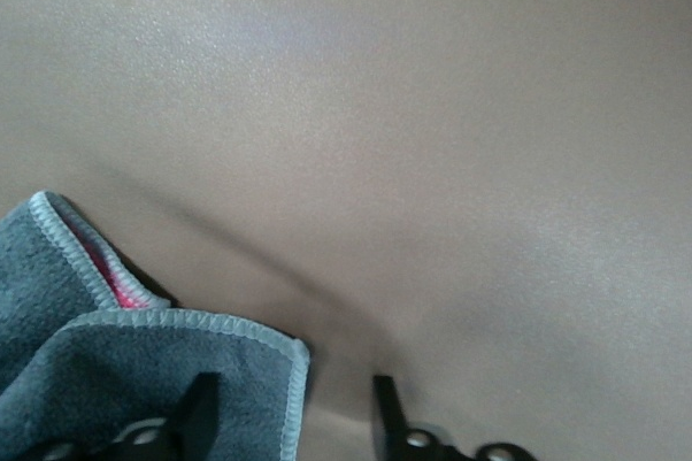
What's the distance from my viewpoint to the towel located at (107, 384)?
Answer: 131 millimeters.
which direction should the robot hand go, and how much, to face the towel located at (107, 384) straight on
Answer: Left by 55 millimeters; up by 19 millimeters.
